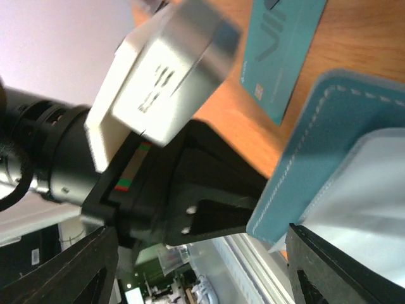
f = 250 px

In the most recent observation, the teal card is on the right.
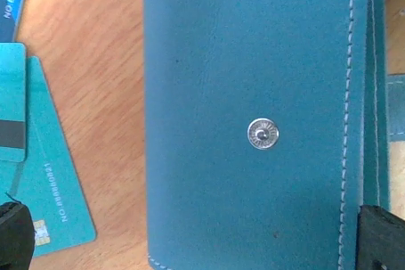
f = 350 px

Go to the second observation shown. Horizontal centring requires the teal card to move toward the right.
